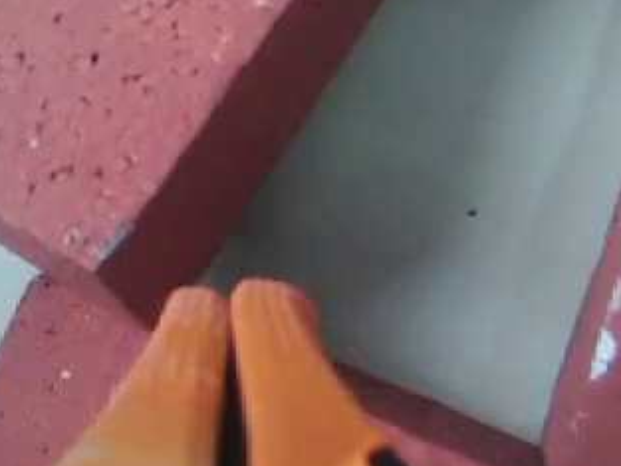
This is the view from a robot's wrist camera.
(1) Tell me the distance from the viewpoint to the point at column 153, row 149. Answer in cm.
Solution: about 15.3 cm
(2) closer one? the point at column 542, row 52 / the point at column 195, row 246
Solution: the point at column 195, row 246
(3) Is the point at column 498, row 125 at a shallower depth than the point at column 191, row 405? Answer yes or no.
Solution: no
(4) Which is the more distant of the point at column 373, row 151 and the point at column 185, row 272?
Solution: the point at column 373, row 151
